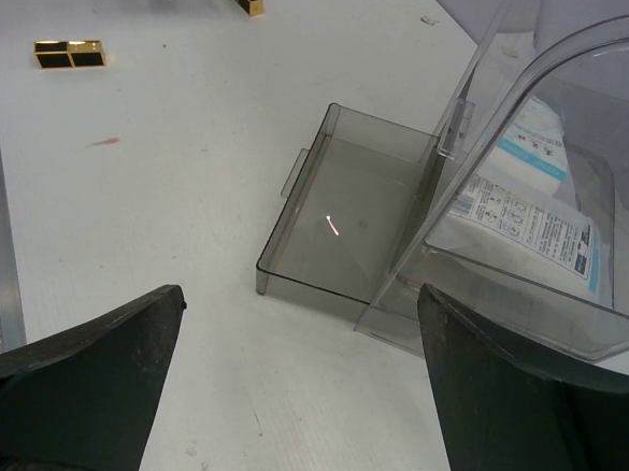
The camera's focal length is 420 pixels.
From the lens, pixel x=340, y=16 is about 690 millimeters away.
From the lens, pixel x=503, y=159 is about 319 millimeters away.
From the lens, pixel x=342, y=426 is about 351 millimeters away.
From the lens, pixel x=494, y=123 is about 191 millimeters away.
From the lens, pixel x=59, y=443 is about 79 millimeters away.
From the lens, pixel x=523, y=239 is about 293 millimeters away.
